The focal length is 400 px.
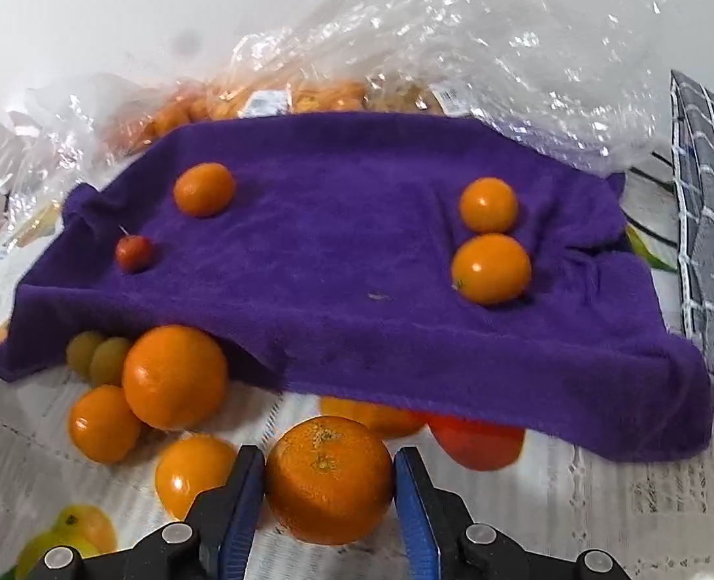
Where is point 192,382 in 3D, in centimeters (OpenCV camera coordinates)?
(-5.8, 3.2, 13.2)

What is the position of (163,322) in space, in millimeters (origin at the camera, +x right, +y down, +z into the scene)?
(-80, 11, 153)

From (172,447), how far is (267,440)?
39 mm

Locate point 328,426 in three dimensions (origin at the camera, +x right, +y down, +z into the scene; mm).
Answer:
(-8, 40, 112)

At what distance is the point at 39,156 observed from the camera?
0.318 metres

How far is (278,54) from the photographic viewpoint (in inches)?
14.48

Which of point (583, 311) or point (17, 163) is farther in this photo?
point (17, 163)

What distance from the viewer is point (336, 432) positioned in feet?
0.362

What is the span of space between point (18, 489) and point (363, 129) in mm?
315

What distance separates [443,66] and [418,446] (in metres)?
0.296

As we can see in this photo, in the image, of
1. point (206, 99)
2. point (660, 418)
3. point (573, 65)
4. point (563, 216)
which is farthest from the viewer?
point (206, 99)

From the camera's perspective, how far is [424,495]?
87mm

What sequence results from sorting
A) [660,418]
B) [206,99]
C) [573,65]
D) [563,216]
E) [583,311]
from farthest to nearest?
1. [206,99]
2. [573,65]
3. [563,216]
4. [583,311]
5. [660,418]

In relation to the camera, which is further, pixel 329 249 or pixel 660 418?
pixel 329 249

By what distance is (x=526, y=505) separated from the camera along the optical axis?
0.391 ft

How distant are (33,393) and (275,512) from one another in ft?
0.558

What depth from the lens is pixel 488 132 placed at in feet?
0.848

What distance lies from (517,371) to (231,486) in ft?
0.319

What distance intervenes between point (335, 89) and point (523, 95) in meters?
0.172

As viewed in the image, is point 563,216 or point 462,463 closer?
point 462,463

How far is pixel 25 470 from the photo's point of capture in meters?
0.133

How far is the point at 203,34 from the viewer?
398mm

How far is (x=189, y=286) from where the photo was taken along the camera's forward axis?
0.207 meters
